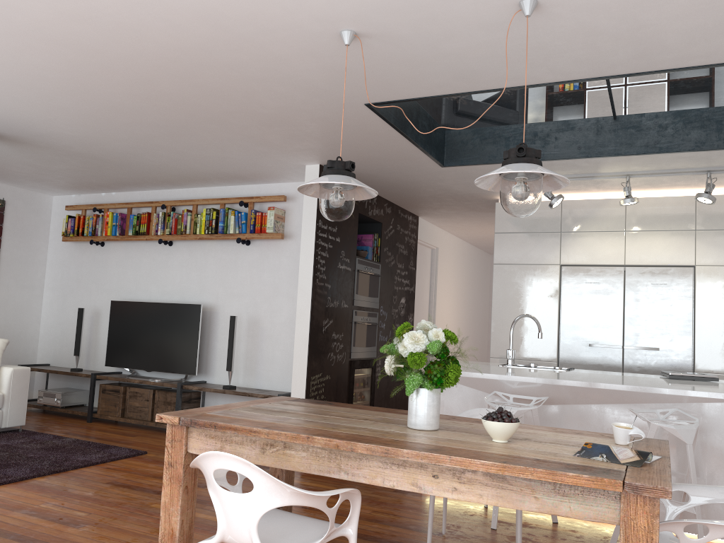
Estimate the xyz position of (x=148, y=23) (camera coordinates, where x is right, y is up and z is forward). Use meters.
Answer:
(-1.01, 1.17, 2.97)

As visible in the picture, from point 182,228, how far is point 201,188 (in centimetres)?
49

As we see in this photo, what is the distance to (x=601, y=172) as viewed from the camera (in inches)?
202

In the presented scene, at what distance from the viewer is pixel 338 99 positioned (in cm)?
382

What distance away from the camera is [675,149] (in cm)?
447

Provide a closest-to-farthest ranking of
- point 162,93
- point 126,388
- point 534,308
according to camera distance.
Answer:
point 162,93 < point 534,308 < point 126,388

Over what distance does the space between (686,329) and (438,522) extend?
3050 mm

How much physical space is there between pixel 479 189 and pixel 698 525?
3533 millimetres

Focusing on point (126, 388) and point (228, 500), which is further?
point (126, 388)

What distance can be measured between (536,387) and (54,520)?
2.94 m

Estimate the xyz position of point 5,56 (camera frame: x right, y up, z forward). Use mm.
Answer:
(-1960, 1183, 3446)

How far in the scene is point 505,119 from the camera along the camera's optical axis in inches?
192

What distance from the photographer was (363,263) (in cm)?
618

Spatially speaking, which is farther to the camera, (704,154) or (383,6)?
(704,154)

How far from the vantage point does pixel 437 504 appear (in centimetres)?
413

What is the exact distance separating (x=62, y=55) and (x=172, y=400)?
3.66 m

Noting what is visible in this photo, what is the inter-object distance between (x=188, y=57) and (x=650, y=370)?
14.9ft

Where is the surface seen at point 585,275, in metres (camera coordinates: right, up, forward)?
(2.08, -0.04, 5.82)

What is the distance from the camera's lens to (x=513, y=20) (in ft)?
9.02

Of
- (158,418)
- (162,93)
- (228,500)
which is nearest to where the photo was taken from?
(228,500)

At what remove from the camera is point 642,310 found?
558cm

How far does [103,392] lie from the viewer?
21.2 feet

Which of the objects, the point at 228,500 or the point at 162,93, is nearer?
the point at 228,500
